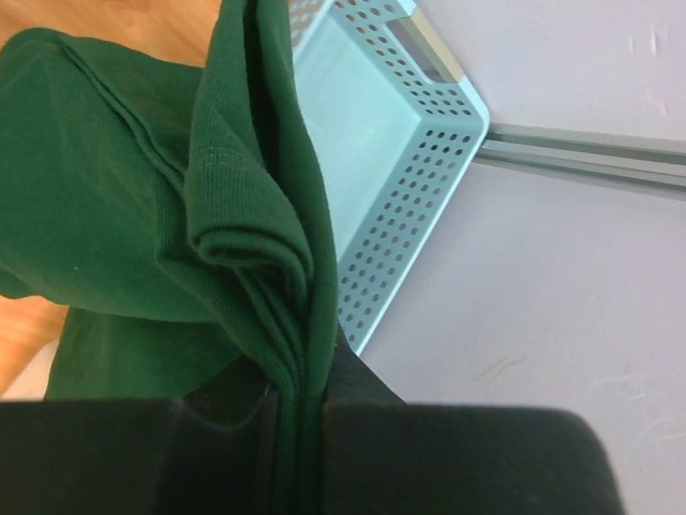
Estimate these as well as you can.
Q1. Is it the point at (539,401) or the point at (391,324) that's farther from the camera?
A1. point at (391,324)

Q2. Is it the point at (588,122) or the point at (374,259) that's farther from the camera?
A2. point at (374,259)

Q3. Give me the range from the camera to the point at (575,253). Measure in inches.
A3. 14.4

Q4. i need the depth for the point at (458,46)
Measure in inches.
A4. 15.3

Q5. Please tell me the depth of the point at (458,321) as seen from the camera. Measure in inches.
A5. 15.7

